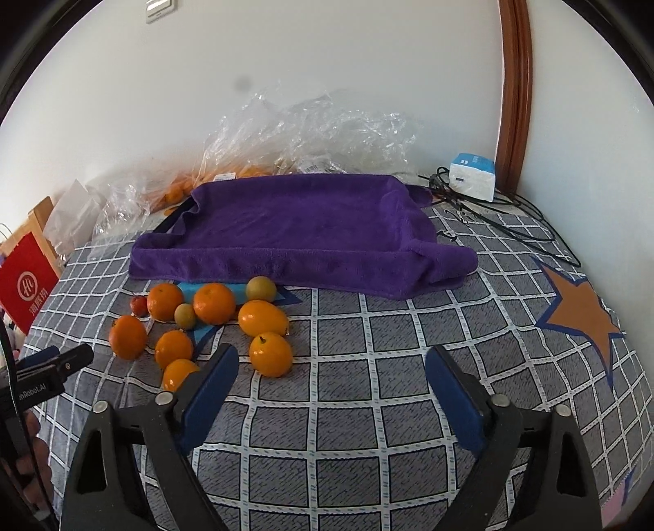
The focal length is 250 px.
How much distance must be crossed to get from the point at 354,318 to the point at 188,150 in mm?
546

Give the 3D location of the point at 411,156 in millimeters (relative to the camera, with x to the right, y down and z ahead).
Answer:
(152, -233, 427)

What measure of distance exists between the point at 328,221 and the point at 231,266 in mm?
141

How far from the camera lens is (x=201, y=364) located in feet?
0.585

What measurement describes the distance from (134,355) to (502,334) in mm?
320

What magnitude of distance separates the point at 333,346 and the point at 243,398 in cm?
7.9

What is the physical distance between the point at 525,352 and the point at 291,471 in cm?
19.0

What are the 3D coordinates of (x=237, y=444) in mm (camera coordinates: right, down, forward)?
(-61, 107, 128)

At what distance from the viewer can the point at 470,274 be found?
231 millimetres

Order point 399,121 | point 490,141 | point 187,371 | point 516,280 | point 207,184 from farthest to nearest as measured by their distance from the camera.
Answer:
point 490,141, point 207,184, point 399,121, point 516,280, point 187,371

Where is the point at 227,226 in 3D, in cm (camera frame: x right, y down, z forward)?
(-14.7, -7.1, 32.6)

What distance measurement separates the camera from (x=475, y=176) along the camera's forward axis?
14.51 inches

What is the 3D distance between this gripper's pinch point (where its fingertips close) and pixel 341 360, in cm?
5.8

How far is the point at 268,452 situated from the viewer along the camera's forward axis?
0.410ft

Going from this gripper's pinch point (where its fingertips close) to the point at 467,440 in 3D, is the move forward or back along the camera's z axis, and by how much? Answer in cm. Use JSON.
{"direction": "back", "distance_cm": 6.9}

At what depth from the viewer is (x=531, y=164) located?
0.400 metres

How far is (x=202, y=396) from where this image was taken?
0.233 ft

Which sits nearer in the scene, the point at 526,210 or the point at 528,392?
the point at 528,392

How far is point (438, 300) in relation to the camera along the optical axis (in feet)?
0.711

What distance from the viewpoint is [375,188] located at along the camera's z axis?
0.362m

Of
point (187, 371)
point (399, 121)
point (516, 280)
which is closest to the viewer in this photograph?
point (187, 371)

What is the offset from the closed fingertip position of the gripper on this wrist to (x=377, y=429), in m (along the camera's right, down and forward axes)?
(0.028, 0.060, 0.008)

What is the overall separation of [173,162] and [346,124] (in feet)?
1.370

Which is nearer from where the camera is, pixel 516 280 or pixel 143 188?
pixel 516 280

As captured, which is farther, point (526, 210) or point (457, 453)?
point (526, 210)

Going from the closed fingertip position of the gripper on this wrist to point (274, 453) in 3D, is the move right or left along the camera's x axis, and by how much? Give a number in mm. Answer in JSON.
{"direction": "left", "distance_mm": 37}

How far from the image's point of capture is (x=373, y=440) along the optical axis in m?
0.131
